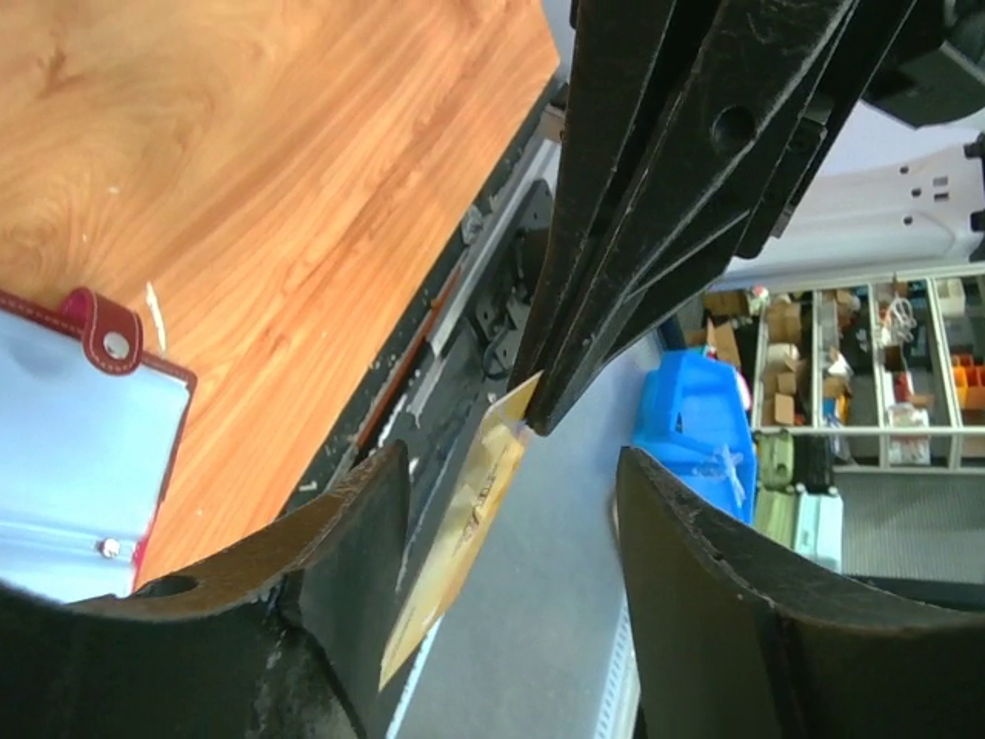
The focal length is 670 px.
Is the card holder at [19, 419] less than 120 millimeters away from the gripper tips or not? no
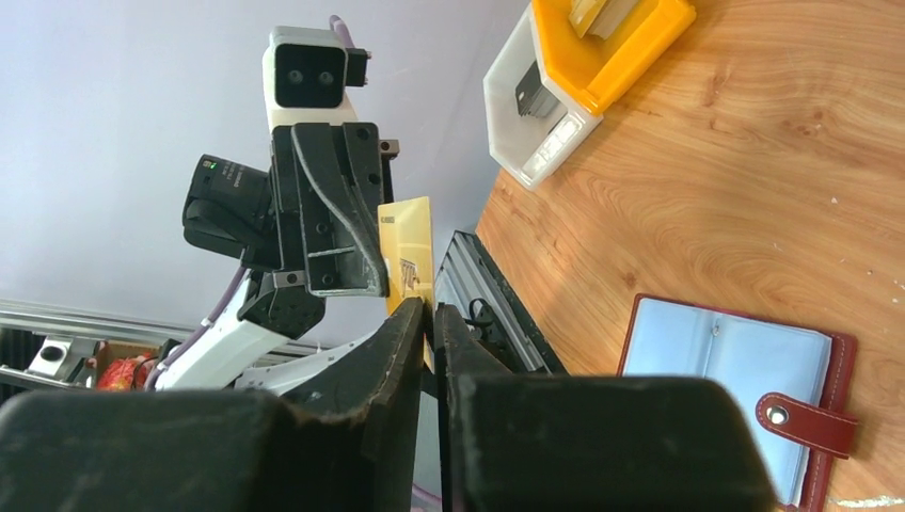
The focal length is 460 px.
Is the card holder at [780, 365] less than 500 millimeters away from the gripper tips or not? yes
